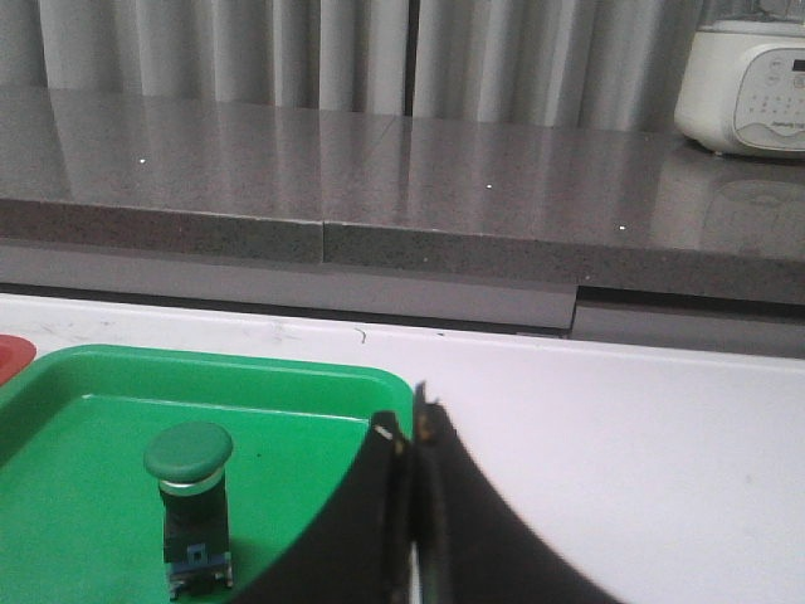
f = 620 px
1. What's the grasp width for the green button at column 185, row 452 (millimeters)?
Around 37 mm across.
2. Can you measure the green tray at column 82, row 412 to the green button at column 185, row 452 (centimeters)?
I'd say 19 cm.
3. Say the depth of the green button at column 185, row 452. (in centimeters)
It's about 28 cm away.
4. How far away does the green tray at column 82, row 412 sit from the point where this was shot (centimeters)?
That's 42 cm.
